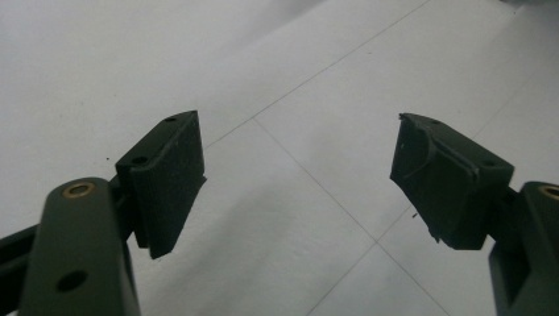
Prompt: Measured from the camera, is point (301, 219) farther than point (186, 95)?
A: Yes B: No
Response: B

Prompt: Camera-to-point (116, 12) range?
A: 9cm B: 20cm
Response: B

Prompt: Does point (336, 25) or point (299, 195) sit farther from the camera?
A: point (336, 25) B: point (299, 195)
Response: A

